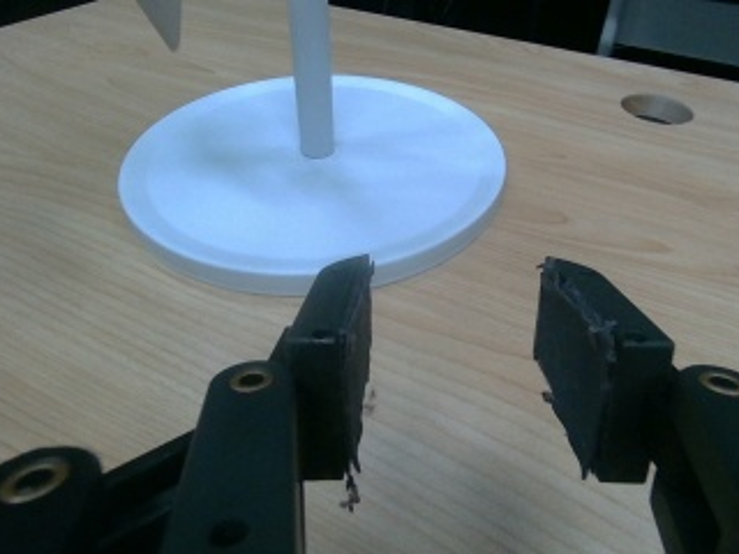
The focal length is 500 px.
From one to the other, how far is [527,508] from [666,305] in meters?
0.12

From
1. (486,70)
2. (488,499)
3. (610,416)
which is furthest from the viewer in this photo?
(486,70)

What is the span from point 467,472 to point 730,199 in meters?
0.23

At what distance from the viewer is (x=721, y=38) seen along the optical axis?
1.31 metres

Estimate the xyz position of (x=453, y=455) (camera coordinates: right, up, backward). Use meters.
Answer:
(0.028, -0.059, -0.163)

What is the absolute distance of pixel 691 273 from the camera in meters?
0.22

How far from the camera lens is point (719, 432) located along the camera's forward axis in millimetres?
56

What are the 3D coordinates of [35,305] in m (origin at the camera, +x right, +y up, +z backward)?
(-0.139, -0.012, -0.220)

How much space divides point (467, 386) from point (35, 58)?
0.45m

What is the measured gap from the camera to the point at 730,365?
184 millimetres

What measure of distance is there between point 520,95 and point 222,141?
21.6 cm

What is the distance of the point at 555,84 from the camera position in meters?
0.38

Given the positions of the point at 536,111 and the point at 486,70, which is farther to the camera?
the point at 486,70

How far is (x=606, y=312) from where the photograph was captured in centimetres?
7.8

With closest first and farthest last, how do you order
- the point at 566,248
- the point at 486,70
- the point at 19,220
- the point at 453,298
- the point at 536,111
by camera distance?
the point at 453,298
the point at 566,248
the point at 19,220
the point at 536,111
the point at 486,70

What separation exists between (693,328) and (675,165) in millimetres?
139

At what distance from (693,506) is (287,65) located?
41.6cm

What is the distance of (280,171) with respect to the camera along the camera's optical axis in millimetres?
274

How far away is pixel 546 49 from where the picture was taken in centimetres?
43.5

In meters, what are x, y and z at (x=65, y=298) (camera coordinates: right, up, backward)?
(-0.128, -0.009, -0.222)

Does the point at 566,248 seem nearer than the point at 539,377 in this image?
No

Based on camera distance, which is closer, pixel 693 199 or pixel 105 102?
pixel 693 199

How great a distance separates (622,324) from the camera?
0.07m
